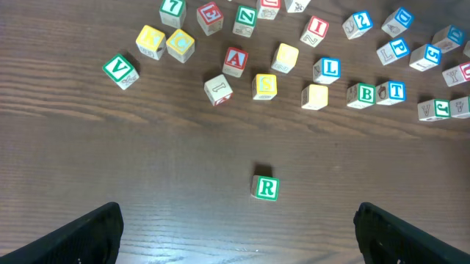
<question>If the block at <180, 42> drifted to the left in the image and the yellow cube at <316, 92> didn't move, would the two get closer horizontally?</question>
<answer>no</answer>
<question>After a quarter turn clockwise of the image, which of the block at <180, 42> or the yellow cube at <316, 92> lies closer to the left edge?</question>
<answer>the yellow cube</answer>
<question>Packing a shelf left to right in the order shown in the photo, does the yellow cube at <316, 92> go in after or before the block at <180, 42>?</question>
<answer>after</answer>
